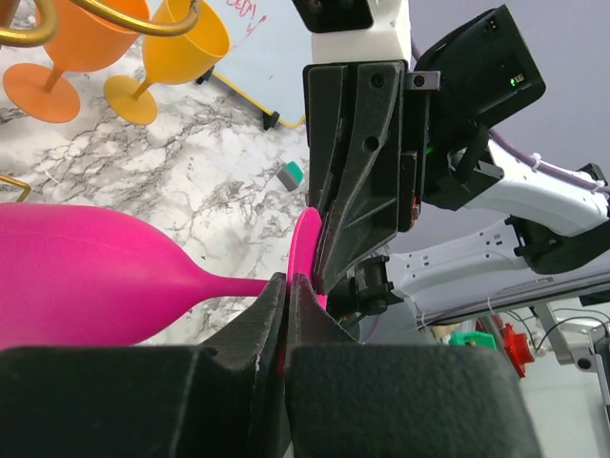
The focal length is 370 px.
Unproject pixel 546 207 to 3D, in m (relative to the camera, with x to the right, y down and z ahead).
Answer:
(0.253, -0.028, 0.392)

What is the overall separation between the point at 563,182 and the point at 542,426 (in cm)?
272.2

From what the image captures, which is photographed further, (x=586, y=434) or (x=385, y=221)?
(x=586, y=434)

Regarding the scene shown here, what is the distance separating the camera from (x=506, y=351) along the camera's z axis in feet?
4.637

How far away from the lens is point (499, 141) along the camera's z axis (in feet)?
1.174

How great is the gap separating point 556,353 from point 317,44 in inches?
35.02

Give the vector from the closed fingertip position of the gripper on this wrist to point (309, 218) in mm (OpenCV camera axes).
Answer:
(7, -26, 25)

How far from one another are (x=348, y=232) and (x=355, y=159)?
38mm

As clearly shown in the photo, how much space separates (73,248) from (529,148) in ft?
2.687

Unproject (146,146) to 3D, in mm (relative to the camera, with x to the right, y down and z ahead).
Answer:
(-223, -120, 511)

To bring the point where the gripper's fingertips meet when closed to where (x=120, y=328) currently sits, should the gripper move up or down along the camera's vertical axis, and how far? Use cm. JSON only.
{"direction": "down", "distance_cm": 2.2}

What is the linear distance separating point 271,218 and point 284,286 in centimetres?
54.0

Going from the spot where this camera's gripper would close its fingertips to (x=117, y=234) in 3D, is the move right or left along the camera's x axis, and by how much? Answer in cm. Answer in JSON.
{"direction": "left", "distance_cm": 7.8}

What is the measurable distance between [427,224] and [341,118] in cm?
73.6

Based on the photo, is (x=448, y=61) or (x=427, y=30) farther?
(x=427, y=30)

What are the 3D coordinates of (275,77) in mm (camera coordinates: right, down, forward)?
(-60, -289, 690)

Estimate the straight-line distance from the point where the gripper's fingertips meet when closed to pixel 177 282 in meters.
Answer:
0.056

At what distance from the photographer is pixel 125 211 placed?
455 mm

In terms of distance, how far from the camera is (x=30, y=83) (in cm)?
41.7

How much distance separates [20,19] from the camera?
1.432 feet

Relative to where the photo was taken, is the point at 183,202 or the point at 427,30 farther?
the point at 427,30

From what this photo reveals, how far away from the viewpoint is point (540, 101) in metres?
0.702

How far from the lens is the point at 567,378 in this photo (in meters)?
2.617

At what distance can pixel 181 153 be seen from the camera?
555mm

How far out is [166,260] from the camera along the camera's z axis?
0.170m

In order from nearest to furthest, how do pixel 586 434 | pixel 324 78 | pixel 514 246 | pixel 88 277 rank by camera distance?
1. pixel 88 277
2. pixel 324 78
3. pixel 514 246
4. pixel 586 434

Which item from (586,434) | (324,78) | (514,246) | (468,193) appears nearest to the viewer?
(324,78)
